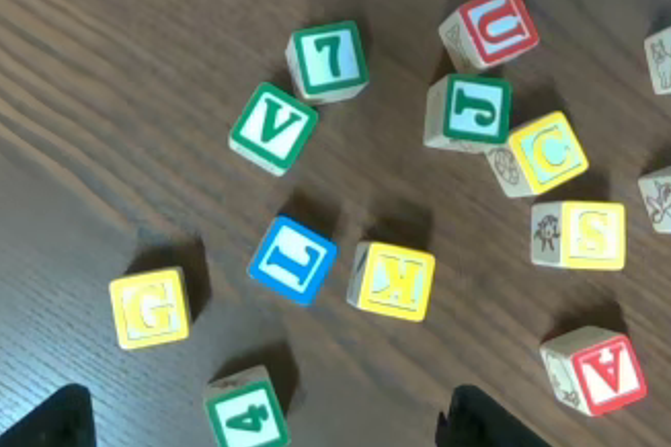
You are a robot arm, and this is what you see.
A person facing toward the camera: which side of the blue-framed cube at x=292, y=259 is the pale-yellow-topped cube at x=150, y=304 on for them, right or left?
right
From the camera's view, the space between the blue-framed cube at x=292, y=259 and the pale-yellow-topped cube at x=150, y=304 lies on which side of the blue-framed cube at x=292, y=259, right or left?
left
